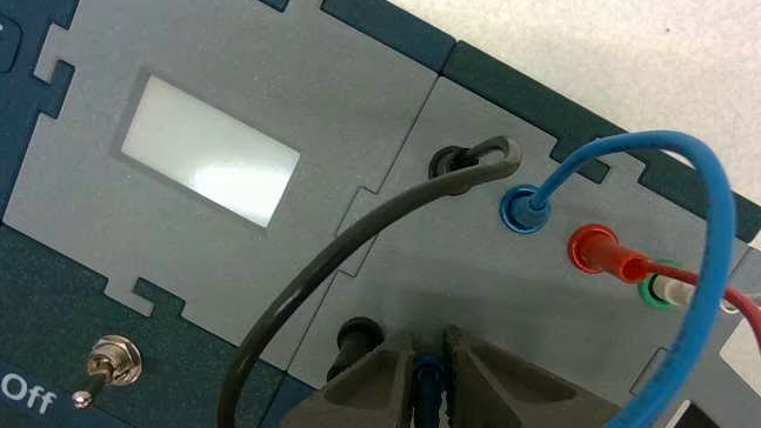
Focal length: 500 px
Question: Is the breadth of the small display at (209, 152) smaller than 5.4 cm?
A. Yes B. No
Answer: A

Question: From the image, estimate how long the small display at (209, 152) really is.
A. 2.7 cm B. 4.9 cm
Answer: B

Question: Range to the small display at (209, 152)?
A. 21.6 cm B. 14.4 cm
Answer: B

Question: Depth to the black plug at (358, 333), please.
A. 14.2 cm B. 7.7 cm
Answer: A

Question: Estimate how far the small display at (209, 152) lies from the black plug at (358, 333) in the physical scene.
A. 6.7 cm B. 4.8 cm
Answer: A

